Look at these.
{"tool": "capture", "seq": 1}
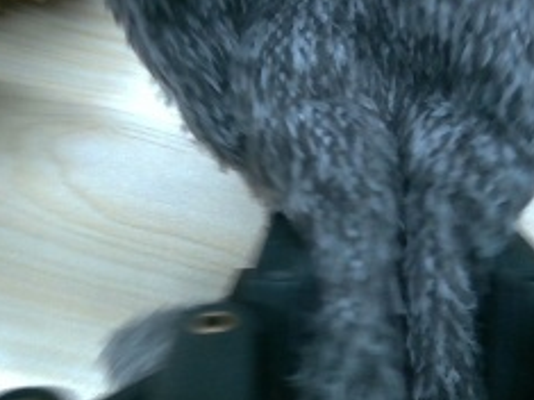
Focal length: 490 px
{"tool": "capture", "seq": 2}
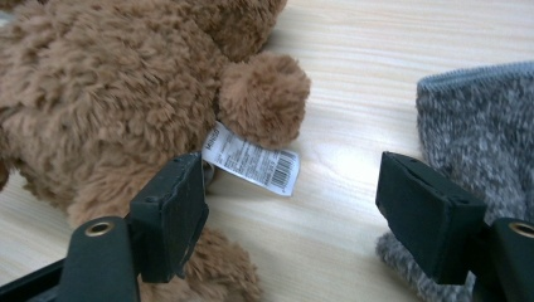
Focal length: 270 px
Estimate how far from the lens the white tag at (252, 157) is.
roughly 200 millimetres
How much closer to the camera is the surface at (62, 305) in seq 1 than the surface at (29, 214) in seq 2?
57 millimetres
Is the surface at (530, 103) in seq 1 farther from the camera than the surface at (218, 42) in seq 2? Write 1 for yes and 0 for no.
0
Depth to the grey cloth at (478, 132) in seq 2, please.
roughly 157 millimetres
